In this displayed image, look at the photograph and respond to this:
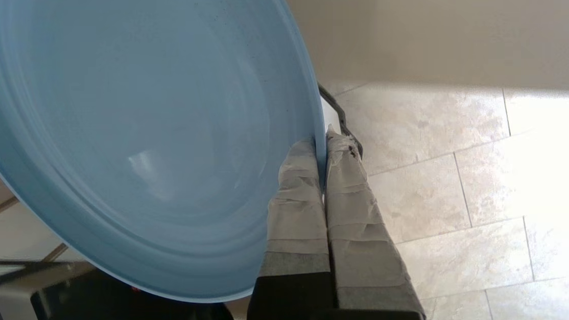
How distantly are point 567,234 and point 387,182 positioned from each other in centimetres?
70.1

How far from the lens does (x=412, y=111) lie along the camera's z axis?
1102 mm

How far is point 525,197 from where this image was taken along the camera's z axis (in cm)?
116.0

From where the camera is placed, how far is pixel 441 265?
1.366 metres

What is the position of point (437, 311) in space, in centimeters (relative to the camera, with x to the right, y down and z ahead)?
(71.2, 69.8, 148.9)

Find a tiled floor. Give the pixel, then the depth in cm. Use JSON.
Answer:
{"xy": [450, 181], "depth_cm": 118.6}

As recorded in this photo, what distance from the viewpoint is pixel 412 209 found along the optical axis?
1.269 meters

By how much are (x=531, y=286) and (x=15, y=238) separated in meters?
1.986

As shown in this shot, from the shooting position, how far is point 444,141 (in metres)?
1.127

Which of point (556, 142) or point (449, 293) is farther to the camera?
point (449, 293)

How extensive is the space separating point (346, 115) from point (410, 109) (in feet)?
0.709

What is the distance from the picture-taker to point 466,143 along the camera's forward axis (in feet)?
3.656

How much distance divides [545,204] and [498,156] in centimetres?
27.3

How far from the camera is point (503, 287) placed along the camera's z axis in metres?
1.358

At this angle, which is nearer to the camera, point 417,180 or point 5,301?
point 5,301

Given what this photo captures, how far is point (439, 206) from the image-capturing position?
4.067 feet

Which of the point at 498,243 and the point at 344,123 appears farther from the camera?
the point at 498,243

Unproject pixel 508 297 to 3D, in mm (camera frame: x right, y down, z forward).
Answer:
(967, 591, 1375)
